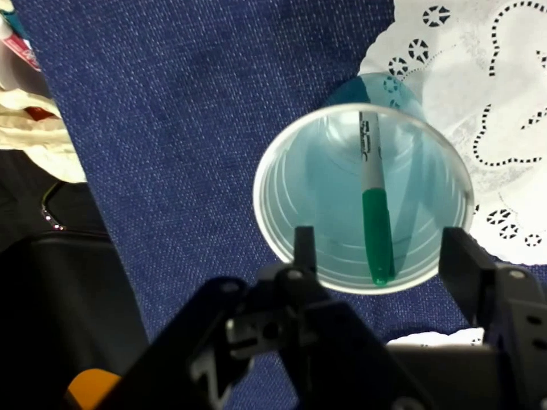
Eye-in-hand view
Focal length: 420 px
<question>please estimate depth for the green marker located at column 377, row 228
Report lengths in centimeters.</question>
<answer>20.4</answer>
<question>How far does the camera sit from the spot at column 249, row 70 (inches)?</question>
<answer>11.2</answer>
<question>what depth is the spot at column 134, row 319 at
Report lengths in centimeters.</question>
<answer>87.2</answer>
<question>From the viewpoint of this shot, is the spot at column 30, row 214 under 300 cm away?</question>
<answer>yes</answer>
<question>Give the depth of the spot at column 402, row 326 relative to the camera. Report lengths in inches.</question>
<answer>14.6</answer>
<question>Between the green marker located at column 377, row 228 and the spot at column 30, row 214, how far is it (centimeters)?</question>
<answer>149.9</answer>
